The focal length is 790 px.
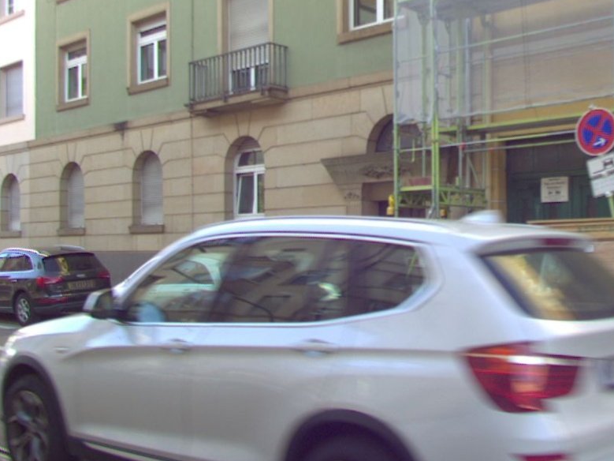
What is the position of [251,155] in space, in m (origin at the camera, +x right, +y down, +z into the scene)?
(-1.26, -1.70, 18.45)

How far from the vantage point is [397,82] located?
14970 mm

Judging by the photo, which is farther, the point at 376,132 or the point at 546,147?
the point at 376,132

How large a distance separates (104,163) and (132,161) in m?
1.42

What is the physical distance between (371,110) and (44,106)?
13279mm

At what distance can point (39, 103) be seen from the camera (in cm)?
2510

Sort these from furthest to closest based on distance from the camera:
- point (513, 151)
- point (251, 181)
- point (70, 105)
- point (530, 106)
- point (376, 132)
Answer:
point (70, 105) → point (251, 181) → point (376, 132) → point (530, 106) → point (513, 151)

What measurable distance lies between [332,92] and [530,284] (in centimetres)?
1348

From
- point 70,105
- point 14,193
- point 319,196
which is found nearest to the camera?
point 319,196

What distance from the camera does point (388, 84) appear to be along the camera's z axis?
15073mm

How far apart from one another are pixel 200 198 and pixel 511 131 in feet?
29.3

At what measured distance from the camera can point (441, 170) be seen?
13932mm

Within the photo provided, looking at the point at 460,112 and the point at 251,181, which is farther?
the point at 251,181

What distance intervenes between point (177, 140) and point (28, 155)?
7746 millimetres

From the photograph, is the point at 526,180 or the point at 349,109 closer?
the point at 526,180

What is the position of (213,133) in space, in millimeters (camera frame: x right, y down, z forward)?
(-2170, -2239, 18933)

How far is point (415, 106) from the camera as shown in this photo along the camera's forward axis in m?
14.7

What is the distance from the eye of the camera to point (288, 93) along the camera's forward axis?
17.1 meters

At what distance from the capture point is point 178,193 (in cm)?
1992

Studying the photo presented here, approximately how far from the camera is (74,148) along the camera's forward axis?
77.2 feet

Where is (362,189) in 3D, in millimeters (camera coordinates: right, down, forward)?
(1113, -791, 15368)

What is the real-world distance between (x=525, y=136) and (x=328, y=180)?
457 centimetres

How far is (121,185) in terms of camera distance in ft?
71.3
